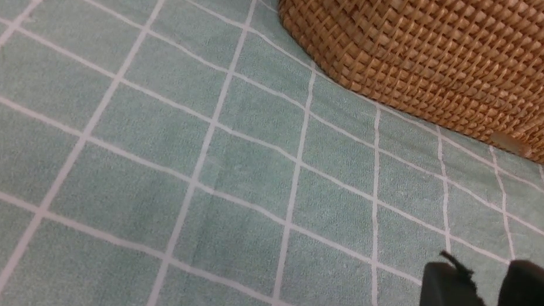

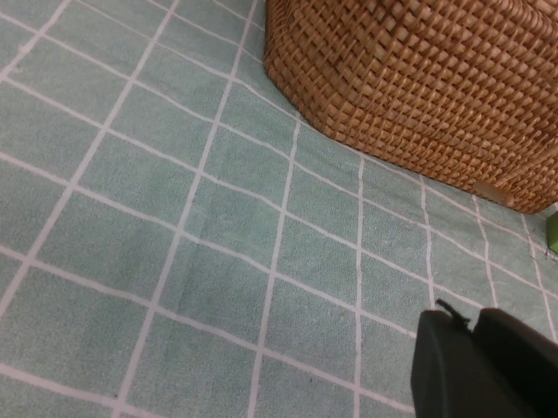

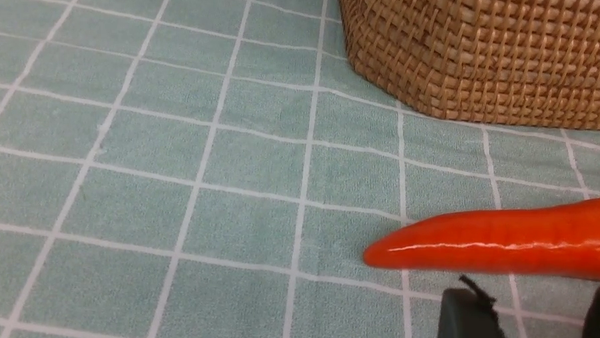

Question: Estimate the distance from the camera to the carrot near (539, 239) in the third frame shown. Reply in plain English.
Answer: Depth: 24.5 centimeters.

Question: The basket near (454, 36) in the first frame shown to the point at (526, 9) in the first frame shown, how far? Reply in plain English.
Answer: Just about 3.8 centimeters.

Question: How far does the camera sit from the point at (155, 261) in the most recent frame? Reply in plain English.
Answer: The camera is 23.1 centimeters from the point at (155, 261) in the most recent frame.

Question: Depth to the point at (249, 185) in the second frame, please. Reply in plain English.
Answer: Close to 26.5 centimeters.

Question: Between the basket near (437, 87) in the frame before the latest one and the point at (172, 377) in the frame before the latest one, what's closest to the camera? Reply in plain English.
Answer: The point at (172, 377) in the frame before the latest one is nearer the lens.

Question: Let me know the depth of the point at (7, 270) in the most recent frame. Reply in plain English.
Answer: 21.7 centimeters from the camera.

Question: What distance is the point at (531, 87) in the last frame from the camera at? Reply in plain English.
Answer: Somewhere near 31.6 centimeters.

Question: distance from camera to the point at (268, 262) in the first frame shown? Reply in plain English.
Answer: Looks like 22.1 centimeters.

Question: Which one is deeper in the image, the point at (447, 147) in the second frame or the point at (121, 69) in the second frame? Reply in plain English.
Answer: The point at (447, 147) in the second frame.

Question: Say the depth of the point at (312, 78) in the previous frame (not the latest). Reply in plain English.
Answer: 31.4 centimeters, roughly.

